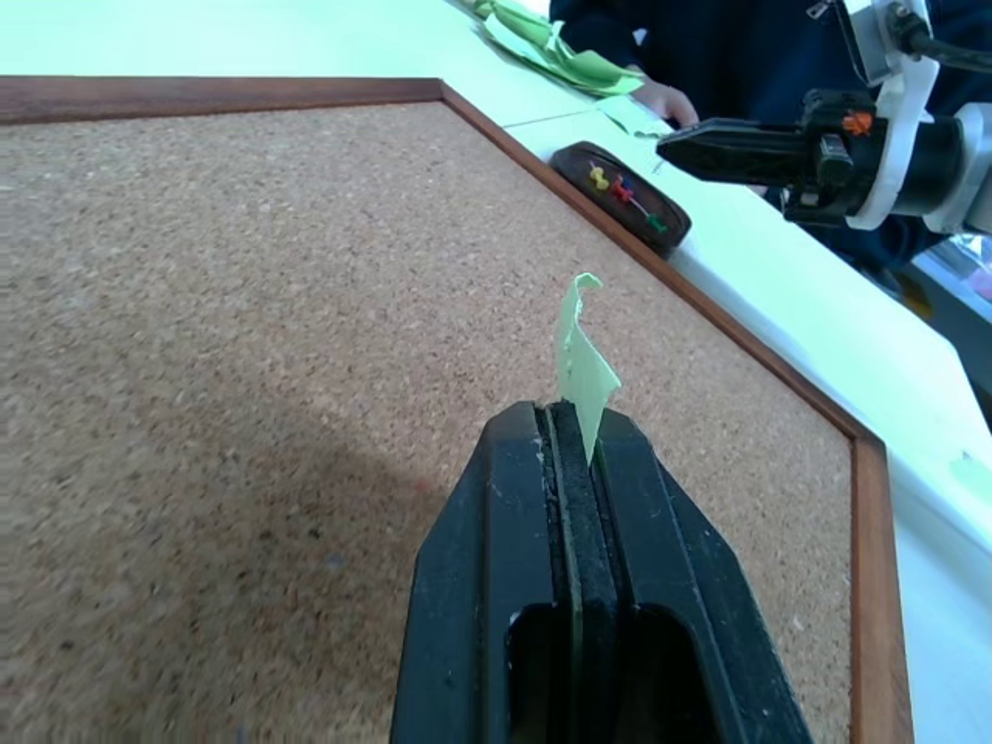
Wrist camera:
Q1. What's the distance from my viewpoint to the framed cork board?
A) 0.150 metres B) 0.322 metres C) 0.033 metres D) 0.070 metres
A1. A) 0.150 metres

